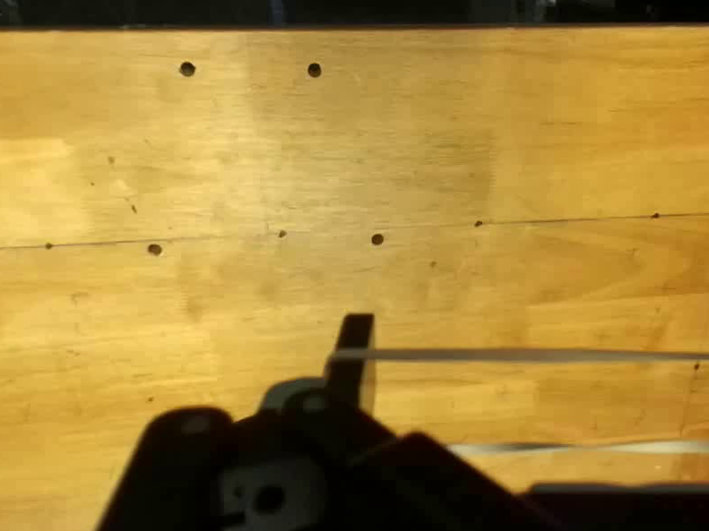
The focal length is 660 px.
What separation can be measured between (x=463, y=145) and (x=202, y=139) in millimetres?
177

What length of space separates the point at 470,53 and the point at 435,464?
0.379m

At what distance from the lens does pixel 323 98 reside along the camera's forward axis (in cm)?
43.6

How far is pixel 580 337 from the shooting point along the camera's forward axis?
1.777 ft

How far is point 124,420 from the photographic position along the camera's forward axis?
1.823ft

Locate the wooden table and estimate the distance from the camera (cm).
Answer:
(389, 137), 45.1 cm

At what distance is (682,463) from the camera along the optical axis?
62.4cm

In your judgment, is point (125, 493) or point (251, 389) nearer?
point (125, 493)

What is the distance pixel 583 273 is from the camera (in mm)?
511

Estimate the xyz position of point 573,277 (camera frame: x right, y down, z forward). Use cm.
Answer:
(17.5, 0.9, 51.2)

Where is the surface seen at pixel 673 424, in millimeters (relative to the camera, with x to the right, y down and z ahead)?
(301, 151, 596)

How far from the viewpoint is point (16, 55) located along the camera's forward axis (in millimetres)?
419

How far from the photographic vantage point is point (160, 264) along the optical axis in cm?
49.0

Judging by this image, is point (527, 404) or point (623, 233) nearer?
point (623, 233)

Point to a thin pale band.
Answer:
(497, 355)

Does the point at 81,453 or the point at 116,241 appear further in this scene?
the point at 81,453

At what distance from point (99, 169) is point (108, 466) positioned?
0.869 ft

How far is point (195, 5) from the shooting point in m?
1.105

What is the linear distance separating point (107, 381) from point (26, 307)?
82mm
